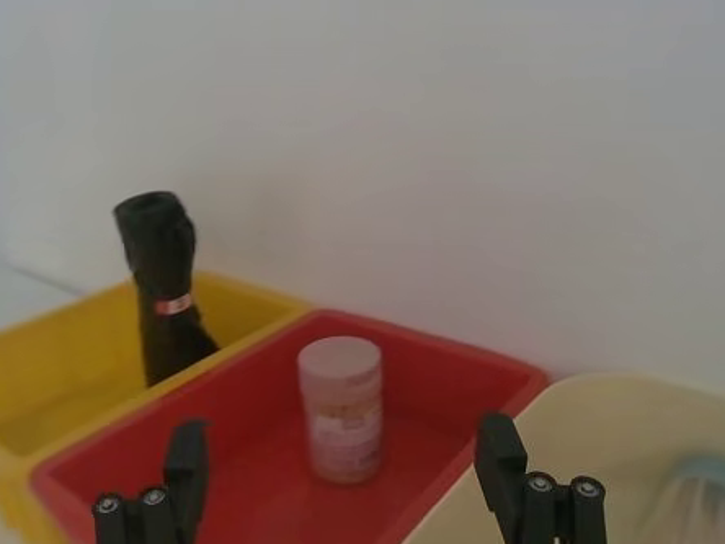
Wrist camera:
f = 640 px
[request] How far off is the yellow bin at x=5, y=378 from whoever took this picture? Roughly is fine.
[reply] roughly 19 in
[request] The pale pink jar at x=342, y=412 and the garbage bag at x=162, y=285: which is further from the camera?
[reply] the garbage bag
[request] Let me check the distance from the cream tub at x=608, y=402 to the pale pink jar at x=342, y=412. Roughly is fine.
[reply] roughly 6 in
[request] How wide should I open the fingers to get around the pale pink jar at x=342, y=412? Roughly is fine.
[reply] roughly 2 in
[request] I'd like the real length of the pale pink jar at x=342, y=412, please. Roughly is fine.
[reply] roughly 4 in
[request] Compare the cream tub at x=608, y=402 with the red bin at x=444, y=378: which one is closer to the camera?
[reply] the cream tub
